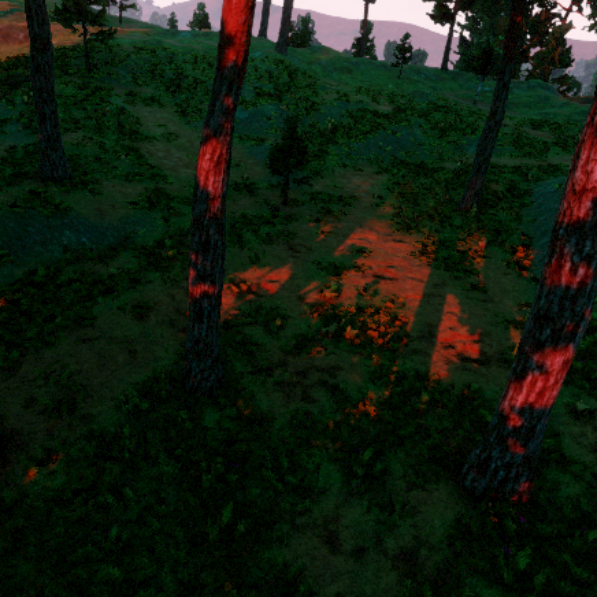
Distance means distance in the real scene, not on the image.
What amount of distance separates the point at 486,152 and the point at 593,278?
13.5m

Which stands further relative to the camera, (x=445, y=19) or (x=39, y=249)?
(x=445, y=19)

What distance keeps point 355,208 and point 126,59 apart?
22310 millimetres

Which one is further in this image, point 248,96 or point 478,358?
point 248,96

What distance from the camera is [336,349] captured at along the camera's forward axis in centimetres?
1077

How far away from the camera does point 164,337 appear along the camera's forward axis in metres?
10.5

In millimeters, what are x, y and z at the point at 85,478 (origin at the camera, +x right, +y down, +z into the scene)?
(-3386, 2859, 7429)

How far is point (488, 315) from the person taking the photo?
1255 cm

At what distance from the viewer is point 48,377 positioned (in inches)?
355

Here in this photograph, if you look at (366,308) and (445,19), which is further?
(445,19)

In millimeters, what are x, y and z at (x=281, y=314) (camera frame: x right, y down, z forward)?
(-427, 391, 11818)

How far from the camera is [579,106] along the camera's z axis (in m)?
34.9

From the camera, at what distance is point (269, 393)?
9.44 metres

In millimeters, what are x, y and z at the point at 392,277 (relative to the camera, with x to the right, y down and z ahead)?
(3104, -724, 14184)

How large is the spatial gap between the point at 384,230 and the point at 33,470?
13474 millimetres

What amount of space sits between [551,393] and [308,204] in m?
13.7

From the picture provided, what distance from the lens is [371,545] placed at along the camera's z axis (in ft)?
22.6

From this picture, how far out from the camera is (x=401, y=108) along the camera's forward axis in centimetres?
2959

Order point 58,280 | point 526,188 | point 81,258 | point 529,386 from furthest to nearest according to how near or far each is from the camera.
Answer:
point 526,188, point 81,258, point 58,280, point 529,386

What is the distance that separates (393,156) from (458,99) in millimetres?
18519

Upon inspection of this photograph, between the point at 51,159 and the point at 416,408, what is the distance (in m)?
13.5

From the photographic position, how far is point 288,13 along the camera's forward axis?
35115 millimetres

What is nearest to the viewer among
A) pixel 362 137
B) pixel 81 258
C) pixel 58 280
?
pixel 58 280
